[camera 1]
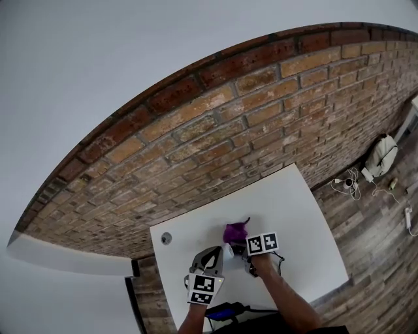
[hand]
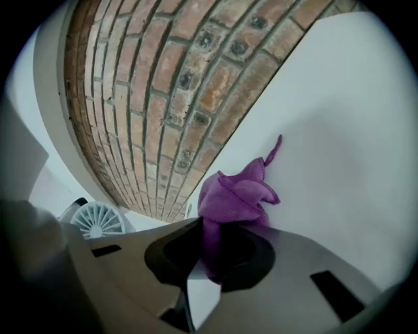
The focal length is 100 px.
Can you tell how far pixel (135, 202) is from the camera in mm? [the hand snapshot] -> I'd estimate 709 millimetres.
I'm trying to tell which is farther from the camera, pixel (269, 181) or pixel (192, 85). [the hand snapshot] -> Pixel (192, 85) is farther.
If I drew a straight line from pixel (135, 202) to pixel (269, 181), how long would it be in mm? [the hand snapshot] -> I'd say 988 millimetres.
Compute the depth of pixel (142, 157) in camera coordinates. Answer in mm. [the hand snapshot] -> About 334 millimetres from the camera.
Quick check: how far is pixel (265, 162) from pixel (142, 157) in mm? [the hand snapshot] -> About 400 millimetres, straight-line.
